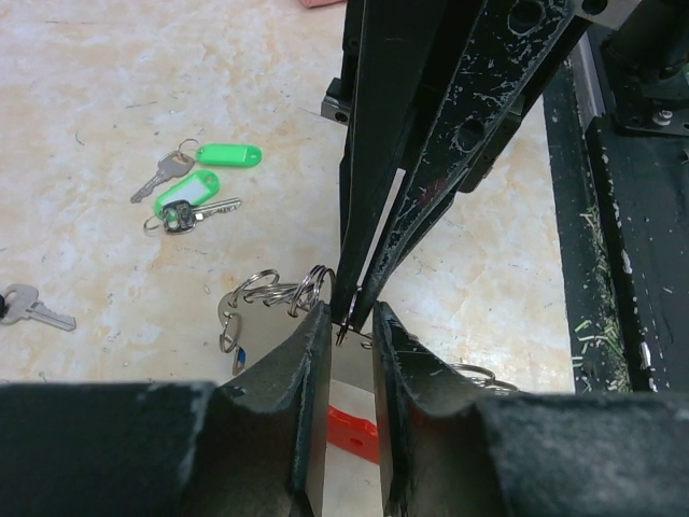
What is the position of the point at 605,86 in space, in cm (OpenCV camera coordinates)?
(22.2, -15.0, 36.2)

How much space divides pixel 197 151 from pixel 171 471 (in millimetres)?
318

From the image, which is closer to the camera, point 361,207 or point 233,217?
point 361,207

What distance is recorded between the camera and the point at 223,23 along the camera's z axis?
40.8 centimetres

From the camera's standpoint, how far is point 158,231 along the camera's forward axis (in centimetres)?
27.9

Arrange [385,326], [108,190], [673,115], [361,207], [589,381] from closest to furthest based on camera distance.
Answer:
1. [385,326]
2. [361,207]
3. [589,381]
4. [108,190]
5. [673,115]

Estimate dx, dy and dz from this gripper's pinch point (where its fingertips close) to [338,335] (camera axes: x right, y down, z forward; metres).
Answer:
(-0.005, 0.009, 0.008)

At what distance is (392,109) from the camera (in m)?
0.125

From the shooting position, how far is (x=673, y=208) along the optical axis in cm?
29.8

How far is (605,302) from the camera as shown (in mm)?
279

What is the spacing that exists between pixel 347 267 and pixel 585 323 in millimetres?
202

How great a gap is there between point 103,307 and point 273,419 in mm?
247

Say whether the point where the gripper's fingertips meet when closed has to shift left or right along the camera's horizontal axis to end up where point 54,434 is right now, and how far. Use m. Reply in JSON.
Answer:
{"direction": "left", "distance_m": 0.024}

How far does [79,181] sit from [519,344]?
0.317 m

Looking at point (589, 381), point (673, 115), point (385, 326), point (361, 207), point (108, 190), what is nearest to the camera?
point (385, 326)

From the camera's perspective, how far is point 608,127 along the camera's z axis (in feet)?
1.121

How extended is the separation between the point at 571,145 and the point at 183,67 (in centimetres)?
34.5

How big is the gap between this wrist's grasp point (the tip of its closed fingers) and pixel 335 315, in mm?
7

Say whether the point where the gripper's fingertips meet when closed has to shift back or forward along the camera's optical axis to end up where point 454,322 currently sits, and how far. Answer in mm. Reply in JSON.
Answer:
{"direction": "forward", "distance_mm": 102}

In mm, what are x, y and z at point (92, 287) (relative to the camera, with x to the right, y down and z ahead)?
(-158, 17, 256)

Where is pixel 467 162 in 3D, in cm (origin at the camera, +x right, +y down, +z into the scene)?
(3.7, -3.0, 13.1)

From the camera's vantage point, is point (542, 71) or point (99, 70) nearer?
point (542, 71)

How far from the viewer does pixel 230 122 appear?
335mm

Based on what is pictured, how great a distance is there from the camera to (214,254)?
271 mm

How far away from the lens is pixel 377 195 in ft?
0.446

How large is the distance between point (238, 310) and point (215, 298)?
94mm

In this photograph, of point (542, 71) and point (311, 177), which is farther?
point (311, 177)
